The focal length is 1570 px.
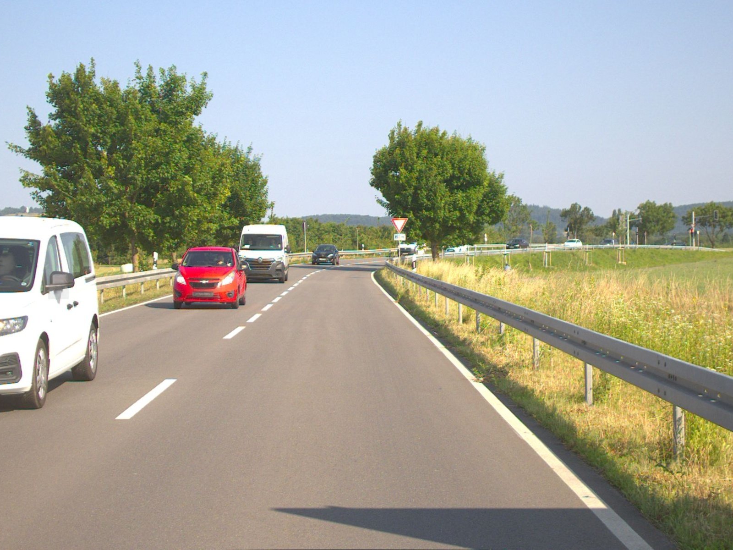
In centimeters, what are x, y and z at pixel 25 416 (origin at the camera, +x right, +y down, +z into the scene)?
(-303, 124, 1392)

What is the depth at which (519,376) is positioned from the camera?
17702 mm

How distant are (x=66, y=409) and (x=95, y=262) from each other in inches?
114

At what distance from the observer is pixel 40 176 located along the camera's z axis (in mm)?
71647

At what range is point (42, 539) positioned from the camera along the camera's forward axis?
26.8ft

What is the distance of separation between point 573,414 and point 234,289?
25.5m

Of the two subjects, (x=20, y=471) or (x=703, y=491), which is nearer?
(x=703, y=491)

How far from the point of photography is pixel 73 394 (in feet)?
50.4

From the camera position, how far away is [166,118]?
68402mm

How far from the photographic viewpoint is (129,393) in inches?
629

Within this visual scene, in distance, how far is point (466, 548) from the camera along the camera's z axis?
794 centimetres

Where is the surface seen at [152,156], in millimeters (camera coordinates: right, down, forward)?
(-9053, -4983, 66366)

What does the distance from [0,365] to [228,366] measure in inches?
201

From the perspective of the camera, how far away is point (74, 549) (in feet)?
26.1

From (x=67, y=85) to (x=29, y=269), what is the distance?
5224 centimetres

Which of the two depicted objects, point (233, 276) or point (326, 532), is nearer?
point (326, 532)

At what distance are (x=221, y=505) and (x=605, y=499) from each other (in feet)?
7.69

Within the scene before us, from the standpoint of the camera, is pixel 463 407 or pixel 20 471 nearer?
pixel 20 471

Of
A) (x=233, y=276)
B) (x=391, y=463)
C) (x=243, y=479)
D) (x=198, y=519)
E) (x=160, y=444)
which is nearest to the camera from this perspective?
(x=198, y=519)

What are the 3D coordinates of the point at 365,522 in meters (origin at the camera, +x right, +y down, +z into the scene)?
(0.00, 1.37, 8.74)

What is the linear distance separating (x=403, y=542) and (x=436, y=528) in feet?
1.48

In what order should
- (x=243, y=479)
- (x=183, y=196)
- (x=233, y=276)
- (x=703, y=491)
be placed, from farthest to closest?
1. (x=183, y=196)
2. (x=233, y=276)
3. (x=243, y=479)
4. (x=703, y=491)

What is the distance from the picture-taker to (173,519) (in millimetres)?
8761
